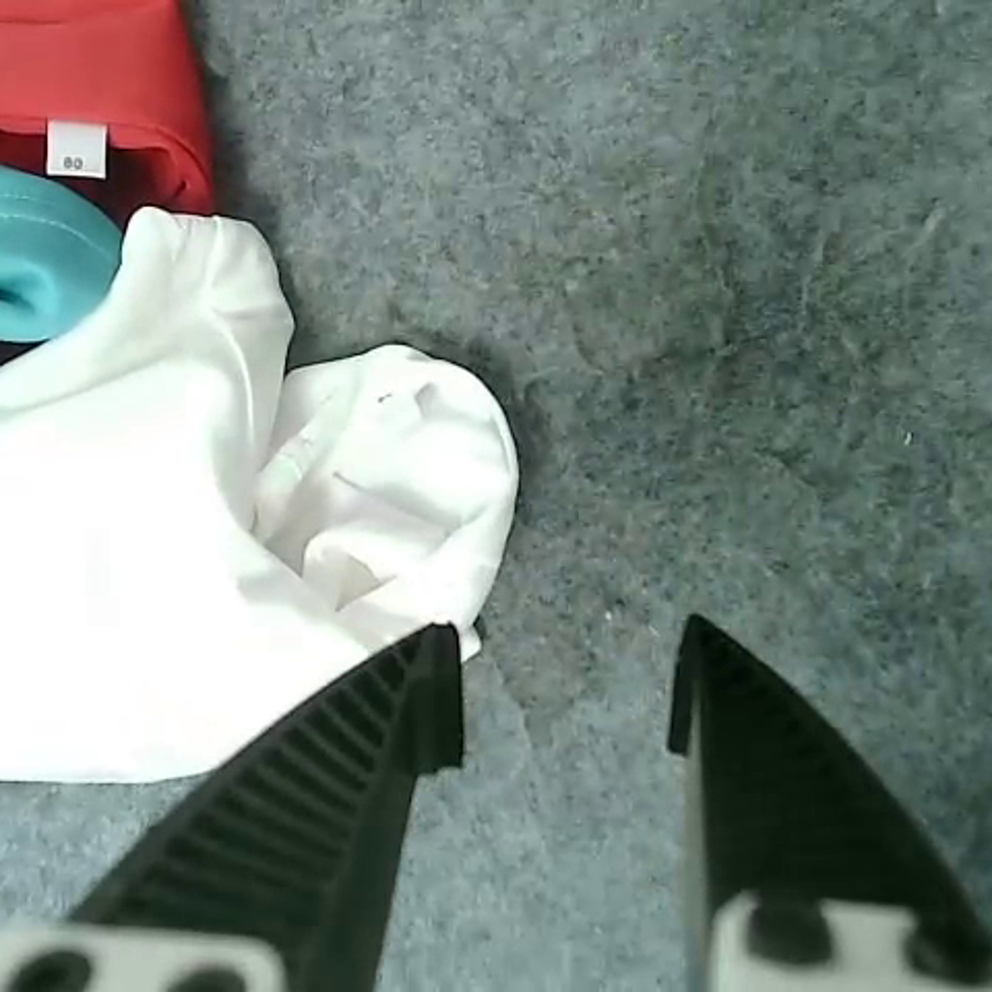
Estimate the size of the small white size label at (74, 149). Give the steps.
True size ≈ 1.4 cm
Edges: (45, 148), (105, 151)
Size in the image = √((105 − 45)² + (151 − 148)²) = 60 px
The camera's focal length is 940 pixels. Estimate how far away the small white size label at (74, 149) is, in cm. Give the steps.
Depth = focal length × true size / size in the image = 940 × 1.4 / 60 = 21.9 cm
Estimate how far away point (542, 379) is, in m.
0.225
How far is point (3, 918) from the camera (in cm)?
26.3
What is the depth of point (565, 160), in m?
0.221
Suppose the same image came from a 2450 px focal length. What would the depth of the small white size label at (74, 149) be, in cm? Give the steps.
Depth = focal length × true size / size in the image = 2450 × 1.4 / 60 = 57.2 cm
